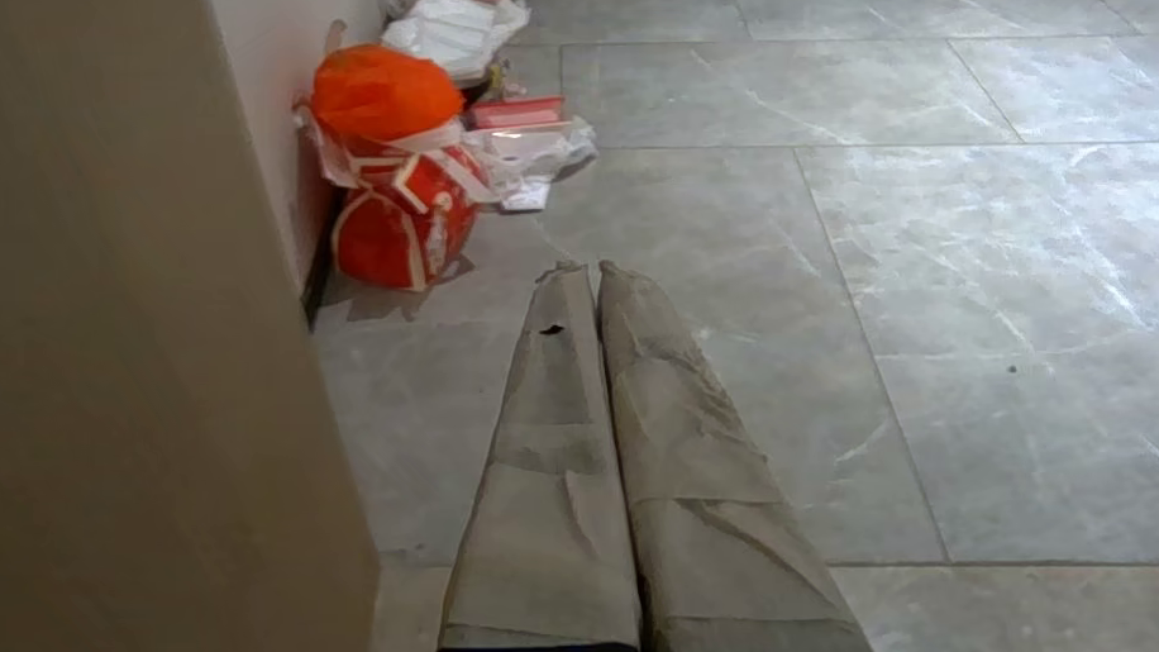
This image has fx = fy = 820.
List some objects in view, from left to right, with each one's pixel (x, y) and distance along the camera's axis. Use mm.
orange plastic bag: [366, 96], 1027 mm
red bag: [389, 131], 1049 mm
white plastic bag: [521, 165], 1367 mm

